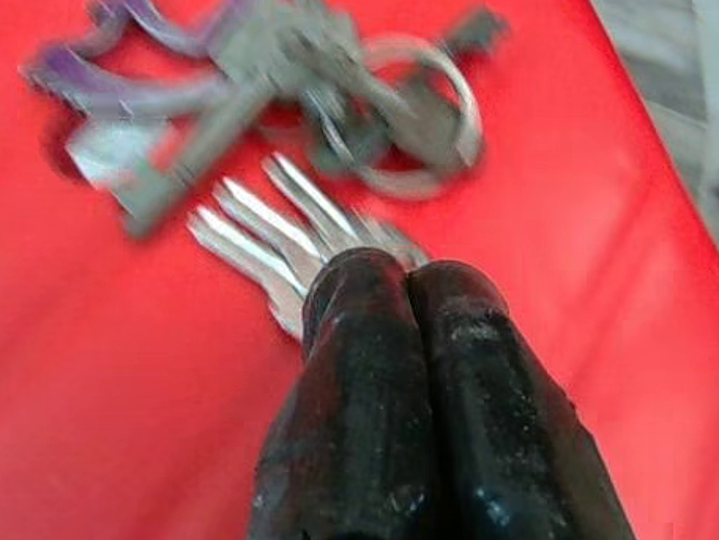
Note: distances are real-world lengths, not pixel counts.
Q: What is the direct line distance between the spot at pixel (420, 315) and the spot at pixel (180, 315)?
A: As the crow flies, the spot at pixel (420, 315) to the spot at pixel (180, 315) is 6.5 cm.
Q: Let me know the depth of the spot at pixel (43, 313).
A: The spot at pixel (43, 313) lies at roughly 12.8 cm from the camera.
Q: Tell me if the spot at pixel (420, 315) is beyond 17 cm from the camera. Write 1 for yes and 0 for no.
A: 0
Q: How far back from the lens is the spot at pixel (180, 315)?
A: The spot at pixel (180, 315) appears at a camera distance of 12.7 cm.
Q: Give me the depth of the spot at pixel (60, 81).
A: The image puts the spot at pixel (60, 81) at a depth of 15.1 cm.
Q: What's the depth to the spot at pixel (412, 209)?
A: The image puts the spot at pixel (412, 209) at a depth of 13.6 cm.
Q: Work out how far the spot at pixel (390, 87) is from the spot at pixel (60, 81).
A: From the spot at pixel (390, 87) to the spot at pixel (60, 81) it is 7.9 cm.
